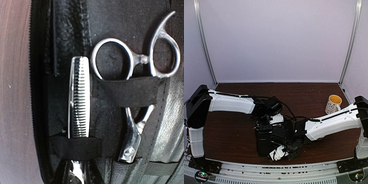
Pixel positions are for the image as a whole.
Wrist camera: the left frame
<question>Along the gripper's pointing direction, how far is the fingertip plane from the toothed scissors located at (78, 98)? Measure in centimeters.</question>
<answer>0.8 cm.</answer>
